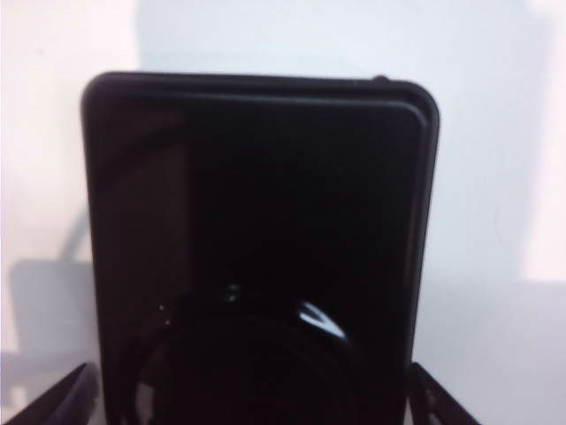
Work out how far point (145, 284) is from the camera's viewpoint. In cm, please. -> Its depth is about 8.7 centimeters.
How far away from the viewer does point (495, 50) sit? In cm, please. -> The depth is 8.3 centimeters.
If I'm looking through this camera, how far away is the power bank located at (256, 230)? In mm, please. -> The power bank located at (256, 230) sits about 83 millimeters away.
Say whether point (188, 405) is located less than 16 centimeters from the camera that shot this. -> Yep.
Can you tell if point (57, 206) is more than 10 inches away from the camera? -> Nope.
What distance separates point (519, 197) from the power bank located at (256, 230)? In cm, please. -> The distance is about 5.9 centimeters.
